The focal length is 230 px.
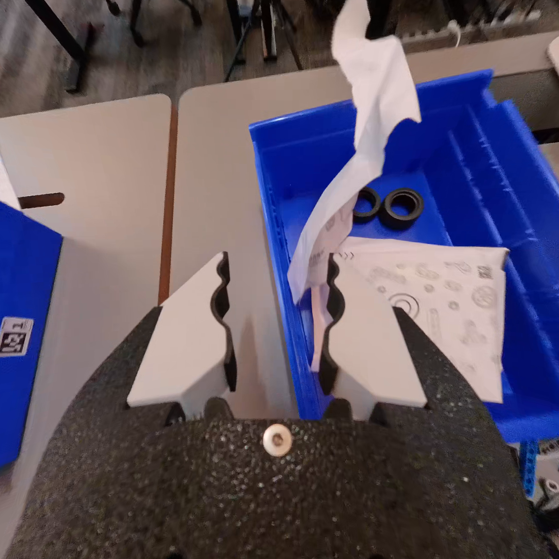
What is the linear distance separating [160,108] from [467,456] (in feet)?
1.59

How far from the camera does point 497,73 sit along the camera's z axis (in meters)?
0.32

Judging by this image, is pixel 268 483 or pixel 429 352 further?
pixel 429 352

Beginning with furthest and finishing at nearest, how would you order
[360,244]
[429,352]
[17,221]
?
[17,221]
[360,244]
[429,352]

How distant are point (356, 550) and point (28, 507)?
6.3cm

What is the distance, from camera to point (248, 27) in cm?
111.5

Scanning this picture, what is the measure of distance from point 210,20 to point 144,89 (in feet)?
2.05

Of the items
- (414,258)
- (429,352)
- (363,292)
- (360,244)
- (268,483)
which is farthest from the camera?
(360,244)

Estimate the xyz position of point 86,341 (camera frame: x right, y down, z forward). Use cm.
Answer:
(-23.0, 7.4, 28.0)

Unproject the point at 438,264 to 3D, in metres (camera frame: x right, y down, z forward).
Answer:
(0.142, -0.014, 0.210)

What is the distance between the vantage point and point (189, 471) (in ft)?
0.15

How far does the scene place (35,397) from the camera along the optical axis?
0.27m

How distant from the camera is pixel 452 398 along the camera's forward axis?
6.2 cm

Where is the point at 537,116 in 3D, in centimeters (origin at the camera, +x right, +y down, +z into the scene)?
(32.6, -20.7, 29.6)

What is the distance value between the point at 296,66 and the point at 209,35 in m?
0.62

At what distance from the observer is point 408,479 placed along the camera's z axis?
45 millimetres

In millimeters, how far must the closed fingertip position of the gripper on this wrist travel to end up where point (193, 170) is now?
252

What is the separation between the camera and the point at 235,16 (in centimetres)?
132.0

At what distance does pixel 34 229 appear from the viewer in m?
0.28

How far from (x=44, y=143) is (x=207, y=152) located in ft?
0.88

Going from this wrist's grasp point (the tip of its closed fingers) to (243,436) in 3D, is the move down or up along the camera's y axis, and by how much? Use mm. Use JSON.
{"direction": "down", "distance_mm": 48}

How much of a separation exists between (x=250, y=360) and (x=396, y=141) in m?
0.28

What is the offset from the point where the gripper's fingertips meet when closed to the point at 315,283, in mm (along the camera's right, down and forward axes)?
(29, 18, 36)

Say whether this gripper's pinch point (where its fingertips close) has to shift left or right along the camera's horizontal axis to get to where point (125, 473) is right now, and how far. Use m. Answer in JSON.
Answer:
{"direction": "left", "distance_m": 0.030}

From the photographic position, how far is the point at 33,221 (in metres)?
0.28

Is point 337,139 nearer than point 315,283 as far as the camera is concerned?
No
